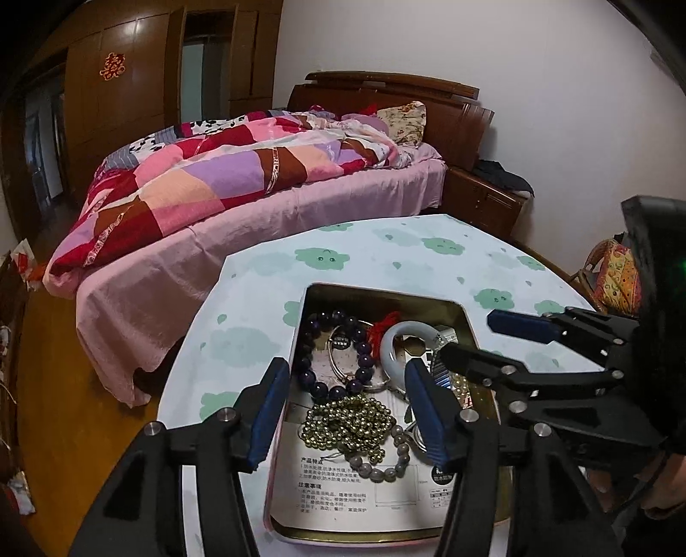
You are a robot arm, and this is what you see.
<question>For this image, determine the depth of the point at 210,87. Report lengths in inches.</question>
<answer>Around 89 inches</answer>
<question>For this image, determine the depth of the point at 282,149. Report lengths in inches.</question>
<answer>Around 34 inches</answer>
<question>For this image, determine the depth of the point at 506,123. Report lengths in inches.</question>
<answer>Around 50 inches</answer>
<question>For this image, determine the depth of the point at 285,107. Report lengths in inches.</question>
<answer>Around 96 inches</answer>
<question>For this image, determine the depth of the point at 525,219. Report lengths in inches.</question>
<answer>Around 60 inches</answer>
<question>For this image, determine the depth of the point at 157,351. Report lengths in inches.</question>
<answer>Around 25 inches</answer>
